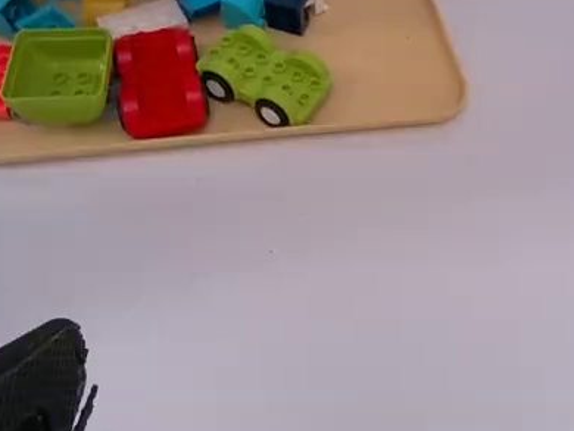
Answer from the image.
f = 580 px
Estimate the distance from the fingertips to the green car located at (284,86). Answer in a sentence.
The Euclidean distance from the gripper fingertips to the green car located at (284,86) is 350 mm.
